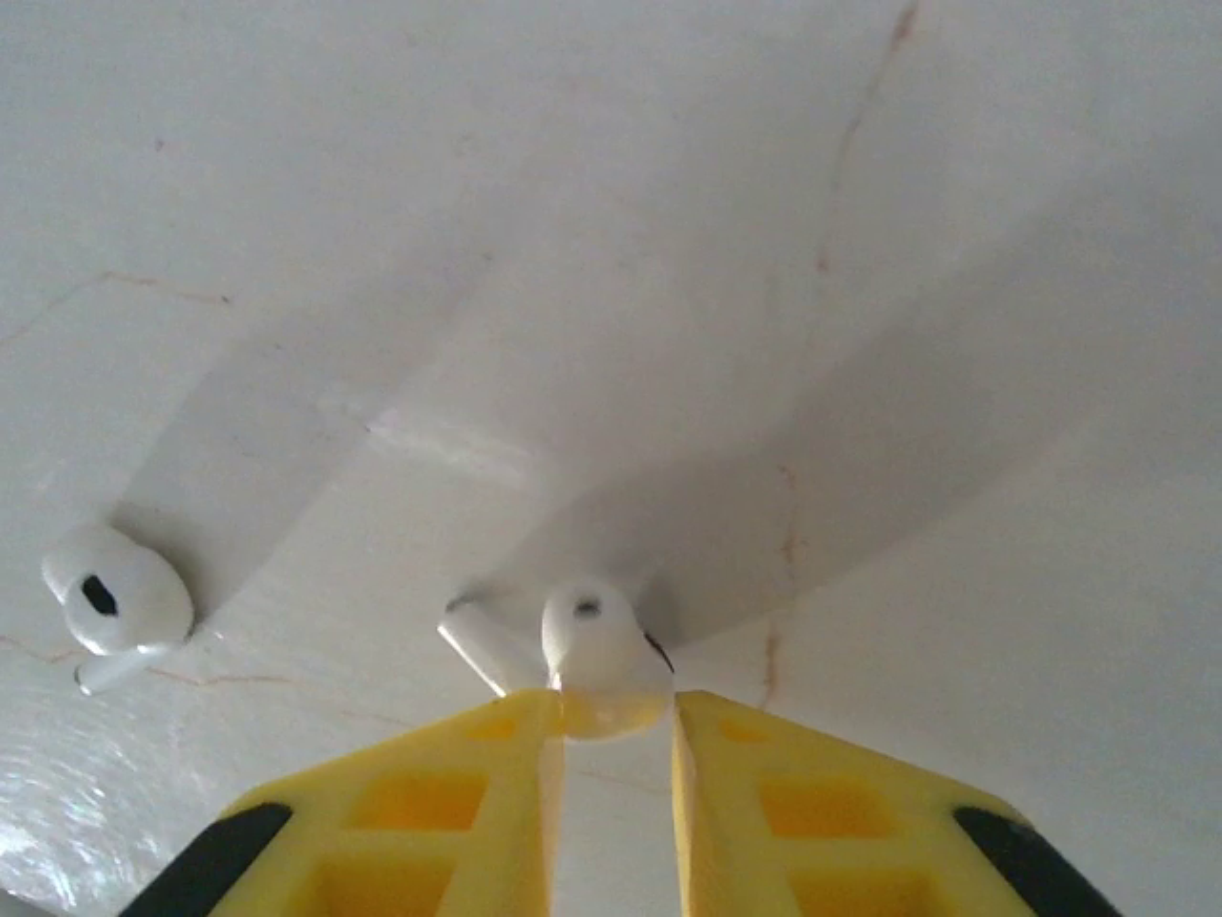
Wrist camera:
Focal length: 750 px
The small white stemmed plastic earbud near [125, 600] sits 10.7 centimetres from the camera.
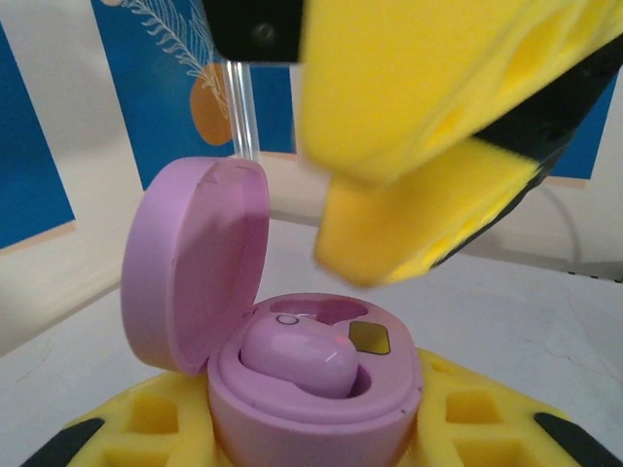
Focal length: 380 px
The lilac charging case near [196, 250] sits 7.9 centimetres from the camera.
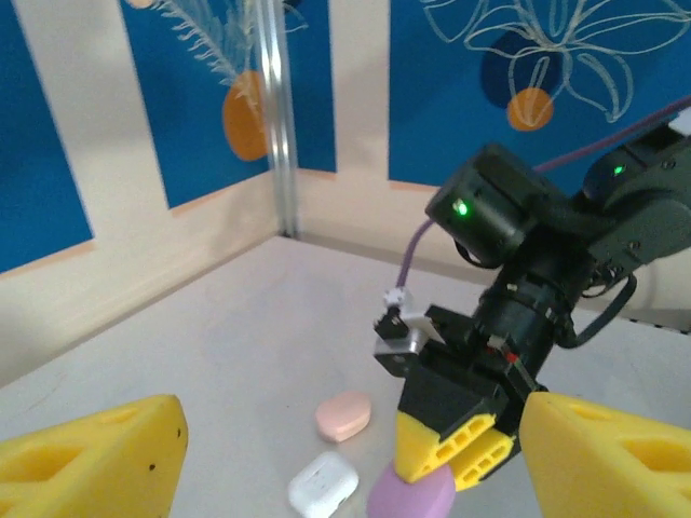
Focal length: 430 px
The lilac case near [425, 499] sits 23.8 centimetres from the camera.
